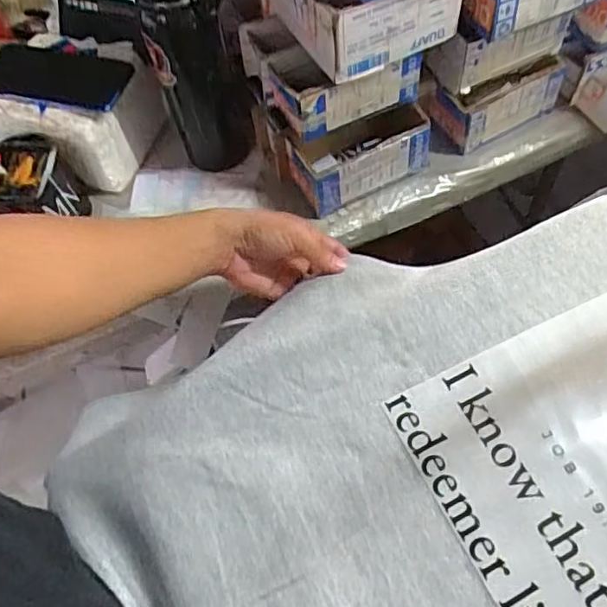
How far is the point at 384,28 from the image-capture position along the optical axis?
56.0cm

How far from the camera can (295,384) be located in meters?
0.46

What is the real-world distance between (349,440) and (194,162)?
51.7 cm

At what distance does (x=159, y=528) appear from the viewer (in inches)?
16.66

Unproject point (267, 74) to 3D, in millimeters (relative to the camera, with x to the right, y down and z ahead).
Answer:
(-39, -252, 651)

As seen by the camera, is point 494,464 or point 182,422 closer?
point 494,464

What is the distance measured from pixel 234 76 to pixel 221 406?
445 mm

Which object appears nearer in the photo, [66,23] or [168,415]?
[168,415]

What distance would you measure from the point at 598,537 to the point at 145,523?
30.9cm

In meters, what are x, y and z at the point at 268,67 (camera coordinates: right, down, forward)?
(-0.037, -0.257, 0.642)

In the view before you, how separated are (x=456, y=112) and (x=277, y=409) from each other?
1.506ft

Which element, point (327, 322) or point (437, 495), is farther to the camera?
point (327, 322)

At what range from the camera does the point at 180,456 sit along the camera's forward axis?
446 millimetres

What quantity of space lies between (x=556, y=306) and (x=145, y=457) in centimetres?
34.1

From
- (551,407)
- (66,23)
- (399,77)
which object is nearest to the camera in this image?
(551,407)

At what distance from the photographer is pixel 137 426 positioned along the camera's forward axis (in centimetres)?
46.7

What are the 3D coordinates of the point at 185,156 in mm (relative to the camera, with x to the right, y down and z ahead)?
(-157, -200, 814)

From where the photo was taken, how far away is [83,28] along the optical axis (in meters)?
0.77

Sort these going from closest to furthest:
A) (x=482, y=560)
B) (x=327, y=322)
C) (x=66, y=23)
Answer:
(x=482, y=560) → (x=327, y=322) → (x=66, y=23)

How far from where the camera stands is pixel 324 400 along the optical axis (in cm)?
45.6

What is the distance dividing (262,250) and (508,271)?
22.0 centimetres

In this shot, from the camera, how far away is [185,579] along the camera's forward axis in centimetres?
40.3

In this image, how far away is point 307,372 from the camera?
468 mm
